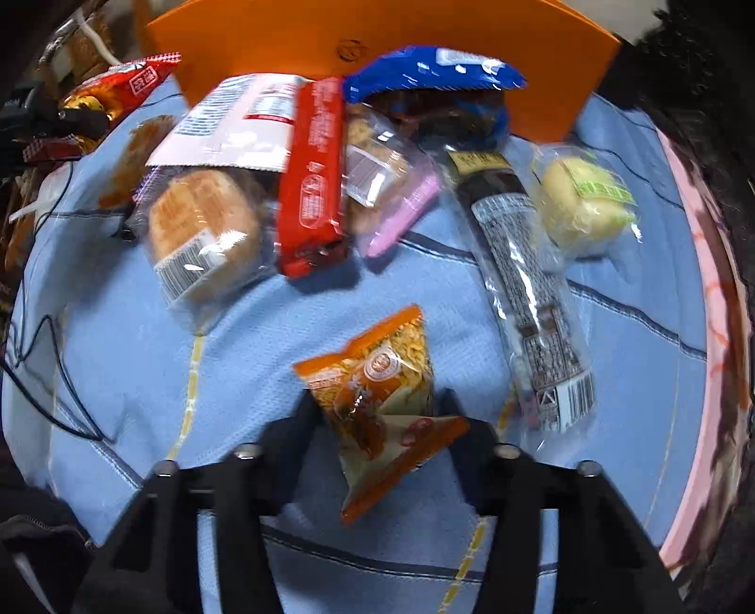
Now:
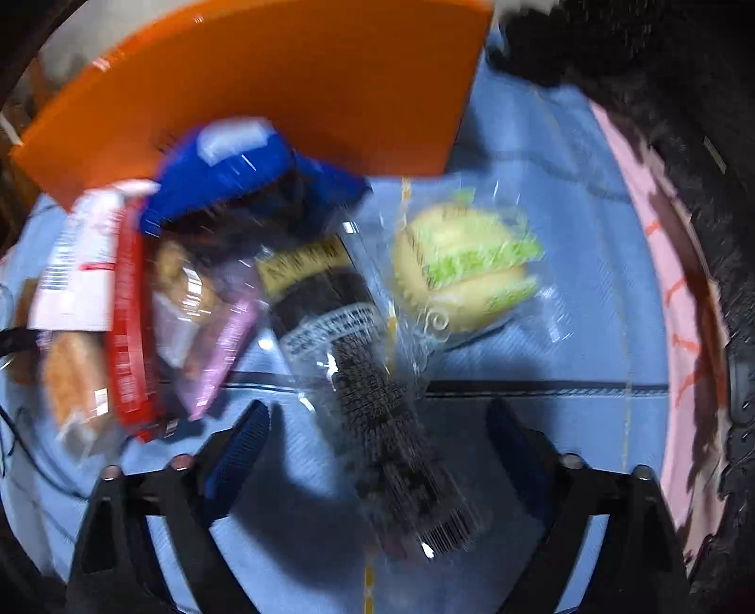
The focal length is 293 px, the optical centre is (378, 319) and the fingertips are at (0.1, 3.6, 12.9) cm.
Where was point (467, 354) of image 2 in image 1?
[581, 267]
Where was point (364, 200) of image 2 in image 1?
[508, 143]
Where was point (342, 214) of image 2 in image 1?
[500, 146]
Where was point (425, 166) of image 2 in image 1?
[552, 133]
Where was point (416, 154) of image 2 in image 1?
[547, 122]
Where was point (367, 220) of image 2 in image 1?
[514, 156]
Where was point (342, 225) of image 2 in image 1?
[502, 151]
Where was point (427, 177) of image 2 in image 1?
[549, 143]
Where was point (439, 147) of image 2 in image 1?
[564, 122]
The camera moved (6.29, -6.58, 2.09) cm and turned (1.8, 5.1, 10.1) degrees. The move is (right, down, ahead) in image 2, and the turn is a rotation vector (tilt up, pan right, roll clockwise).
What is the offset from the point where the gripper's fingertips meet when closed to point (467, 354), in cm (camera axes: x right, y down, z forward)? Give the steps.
In image 1: (581, 267)
Lens distortion: too large to triangulate
Estimated depth ≈ 13.8 cm
Right of the camera ≈ 4.4 cm
Down from the camera ≈ 1.7 cm
From the fingertips = (right, down, depth) - fingertips = (4.4, 1.7, 13.8) - (0.1, 3.6, 12.9) = (4.3, -1.9, 0.9) cm
Would the fingertips close on that exact spot? maybe
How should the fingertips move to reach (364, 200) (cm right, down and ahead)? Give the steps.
In image 1: (508, 143)
Lens distortion: too large to triangulate
Estimated depth ≈ 15.3 cm
Right of the camera ≈ -0.8 cm
Down from the camera ≈ -6.7 cm
From the fingertips = (right, down, depth) - fingertips = (-0.8, -6.7, 15.3) - (0.1, 3.6, 12.9) = (-0.9, -10.3, 2.4) cm
Would the fingertips close on that exact spot? no
